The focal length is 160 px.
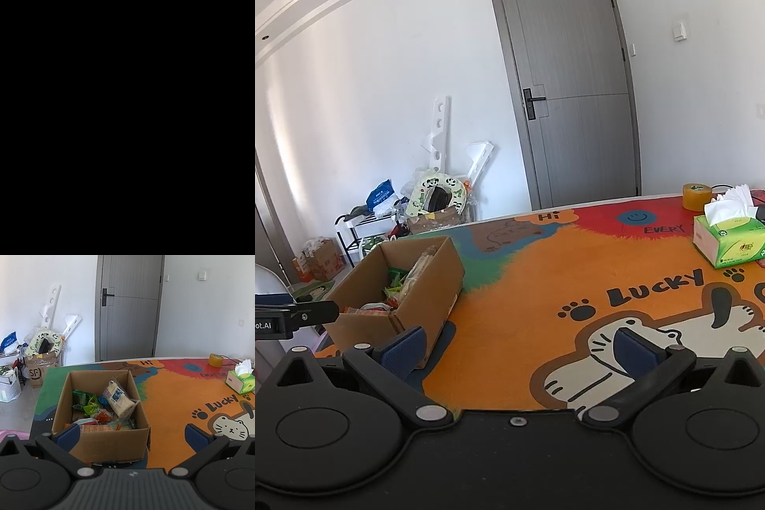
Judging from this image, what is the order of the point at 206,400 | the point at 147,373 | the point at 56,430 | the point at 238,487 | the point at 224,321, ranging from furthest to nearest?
the point at 224,321
the point at 147,373
the point at 206,400
the point at 56,430
the point at 238,487

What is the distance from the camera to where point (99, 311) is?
5.912 feet

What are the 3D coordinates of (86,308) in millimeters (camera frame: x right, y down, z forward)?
(-492, -887, 1736)

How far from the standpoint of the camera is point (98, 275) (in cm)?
157.3

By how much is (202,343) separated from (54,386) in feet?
4.24

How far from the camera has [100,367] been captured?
63.9cm

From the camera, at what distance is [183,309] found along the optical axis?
1.51m

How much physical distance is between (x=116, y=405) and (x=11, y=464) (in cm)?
26.3

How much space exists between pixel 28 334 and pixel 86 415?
155.8 centimetres

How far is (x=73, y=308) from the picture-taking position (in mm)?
1688

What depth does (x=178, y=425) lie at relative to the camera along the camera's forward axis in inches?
14.85

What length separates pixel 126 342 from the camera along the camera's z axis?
212.1cm

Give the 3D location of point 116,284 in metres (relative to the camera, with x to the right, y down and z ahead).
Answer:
(-0.149, -1.186, 1.690)

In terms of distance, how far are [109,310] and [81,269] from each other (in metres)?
0.64

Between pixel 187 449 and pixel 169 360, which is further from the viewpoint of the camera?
pixel 169 360

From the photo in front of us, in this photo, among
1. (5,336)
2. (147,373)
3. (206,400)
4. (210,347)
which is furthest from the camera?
(5,336)

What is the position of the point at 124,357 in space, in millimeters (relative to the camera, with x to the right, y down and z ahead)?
(-50, -349, 2221)

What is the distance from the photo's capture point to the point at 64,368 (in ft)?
2.05

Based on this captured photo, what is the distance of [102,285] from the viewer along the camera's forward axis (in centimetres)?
165.5

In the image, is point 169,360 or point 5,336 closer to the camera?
point 169,360

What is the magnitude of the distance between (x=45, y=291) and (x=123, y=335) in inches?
45.87

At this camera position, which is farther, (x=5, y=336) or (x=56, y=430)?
(x=5, y=336)

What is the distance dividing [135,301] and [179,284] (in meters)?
0.61
